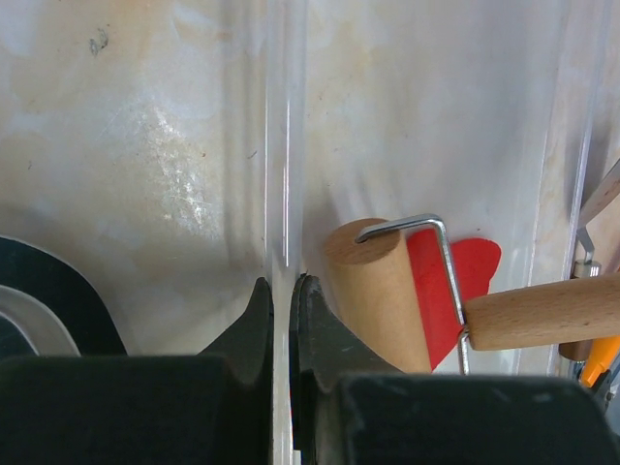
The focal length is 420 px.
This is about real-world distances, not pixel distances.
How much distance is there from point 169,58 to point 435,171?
0.142 metres

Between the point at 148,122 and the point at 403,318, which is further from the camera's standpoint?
the point at 403,318

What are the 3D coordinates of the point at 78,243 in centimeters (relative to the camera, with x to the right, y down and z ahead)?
(-6.4, 0.3, 11.3)

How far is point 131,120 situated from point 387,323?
0.110m

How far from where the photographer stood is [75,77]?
104 millimetres

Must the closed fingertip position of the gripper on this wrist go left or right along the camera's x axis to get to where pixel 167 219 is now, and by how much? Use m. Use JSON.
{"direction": "left", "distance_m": 0.038}

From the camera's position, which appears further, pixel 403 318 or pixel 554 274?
pixel 554 274

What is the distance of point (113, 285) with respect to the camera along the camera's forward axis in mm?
122

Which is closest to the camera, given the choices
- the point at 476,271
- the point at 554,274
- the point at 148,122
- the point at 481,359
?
the point at 148,122

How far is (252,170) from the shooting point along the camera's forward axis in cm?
14.5

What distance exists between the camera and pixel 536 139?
27.8 centimetres

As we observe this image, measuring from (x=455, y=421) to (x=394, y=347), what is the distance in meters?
0.134

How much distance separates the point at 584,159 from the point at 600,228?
9.8cm

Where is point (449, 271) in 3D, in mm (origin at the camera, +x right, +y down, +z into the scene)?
(68, 19, 208)

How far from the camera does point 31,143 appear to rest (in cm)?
10.1

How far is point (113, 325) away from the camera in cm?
11.3

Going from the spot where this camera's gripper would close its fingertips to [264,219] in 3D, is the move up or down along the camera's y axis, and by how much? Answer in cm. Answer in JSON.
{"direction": "up", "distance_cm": 2.4}

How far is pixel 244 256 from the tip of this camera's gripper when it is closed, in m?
0.020

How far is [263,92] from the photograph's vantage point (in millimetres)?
141

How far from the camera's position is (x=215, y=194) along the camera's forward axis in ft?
0.451

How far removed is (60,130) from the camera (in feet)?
0.343

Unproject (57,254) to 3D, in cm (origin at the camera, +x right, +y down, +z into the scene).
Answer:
(-6.9, 0.6, 11.0)

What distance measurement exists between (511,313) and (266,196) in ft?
0.352

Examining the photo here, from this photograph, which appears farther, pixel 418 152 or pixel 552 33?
pixel 552 33

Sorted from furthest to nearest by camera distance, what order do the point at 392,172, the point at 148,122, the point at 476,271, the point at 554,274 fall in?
the point at 554,274 → the point at 476,271 → the point at 392,172 → the point at 148,122

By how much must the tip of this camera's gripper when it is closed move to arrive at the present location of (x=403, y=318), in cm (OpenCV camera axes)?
(4.2, 1.3, 1.0)

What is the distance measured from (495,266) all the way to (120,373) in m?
0.267
